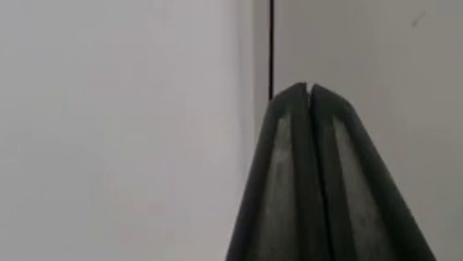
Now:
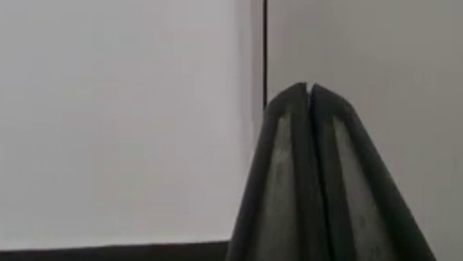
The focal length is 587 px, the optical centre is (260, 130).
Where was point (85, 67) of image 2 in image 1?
[70, 106]
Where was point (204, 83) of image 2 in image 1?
[201, 122]
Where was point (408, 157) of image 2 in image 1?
[432, 229]
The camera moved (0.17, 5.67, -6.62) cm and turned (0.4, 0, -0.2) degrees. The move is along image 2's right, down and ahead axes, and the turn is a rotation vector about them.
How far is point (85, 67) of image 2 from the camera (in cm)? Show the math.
Same point in image 1: (70, 106)
Lens distortion: small
With the camera's turn undone = (70, 106) rotated by (-0.4, 0, 0.2) degrees = (70, 109)
Parallax in y = 109 - 67 = 42 px
Pixels from centre = 109 - 130 = -21 px
Depth = (focal length * move down - pixels from centre * move ahead) / parallax = (587 * 5.67 - (-21) * (-6.62)) / 42 = (3328.29 - 139.02) / 42 = 3189.27 / 42 = 75.9 cm
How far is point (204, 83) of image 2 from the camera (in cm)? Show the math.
Same point in image 1: (201, 122)
Lens distortion: small
With the camera's turn undone = (201, 122) rotated by (-0.4, 0, 0.2) degrees = (201, 126)
Parallax in y = 126 - 83 = 43 px
Pixels from centre = 126 - 130 = -4 px
Depth = (focal length * move down - pixels from centre * move ahead) / parallax = (587 * 5.67 - (-4) * (-6.62)) / 43 = (3328.29 - 26.48) / 43 = 3301.81 / 43 = 76.8 cm
